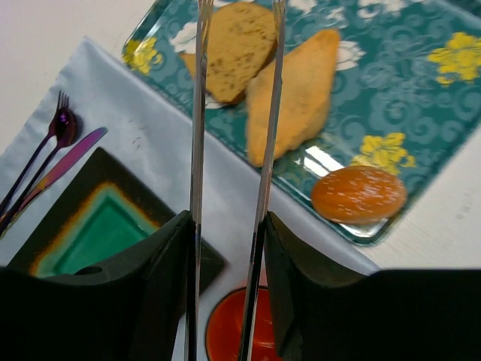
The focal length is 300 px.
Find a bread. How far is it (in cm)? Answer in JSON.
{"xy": [356, 195], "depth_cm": 25.8}
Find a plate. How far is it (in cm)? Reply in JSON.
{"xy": [406, 99], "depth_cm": 30.0}
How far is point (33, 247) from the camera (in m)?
0.36
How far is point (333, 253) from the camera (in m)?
0.29
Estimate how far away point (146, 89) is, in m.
0.36
